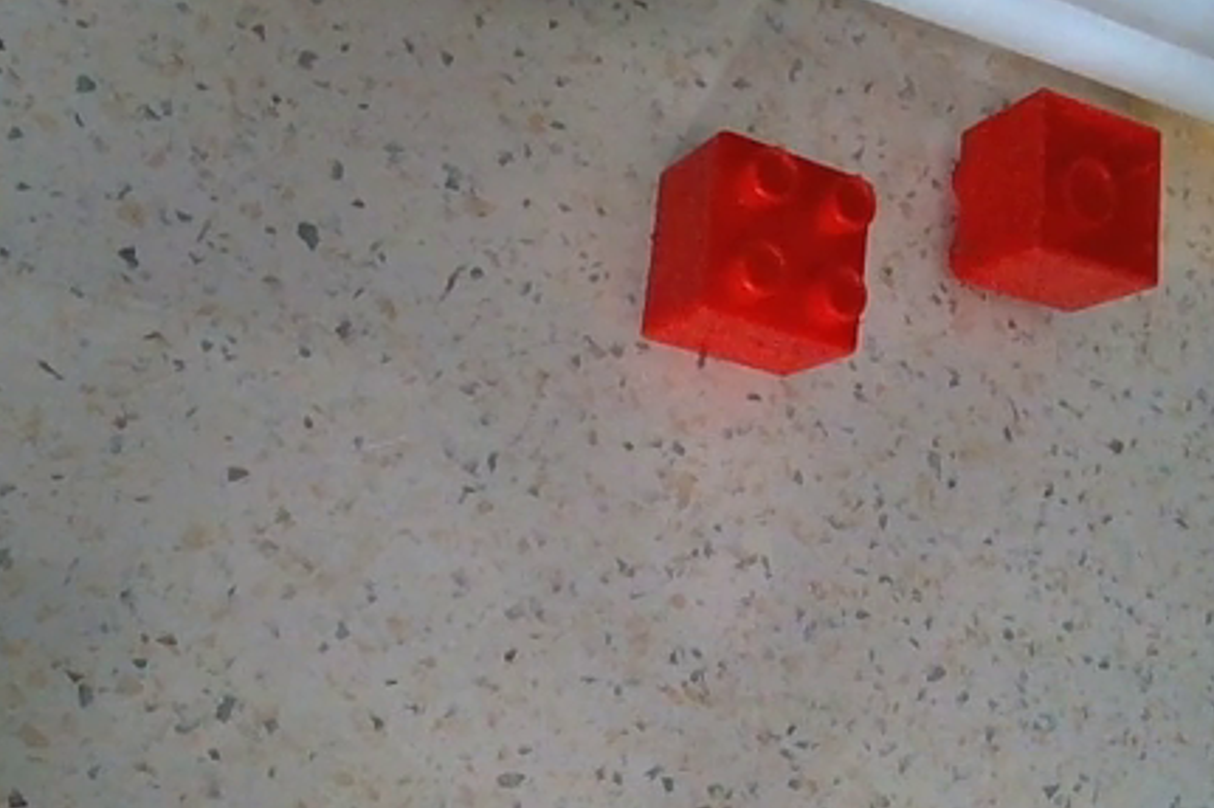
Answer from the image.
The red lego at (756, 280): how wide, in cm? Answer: 3.5 centimeters.
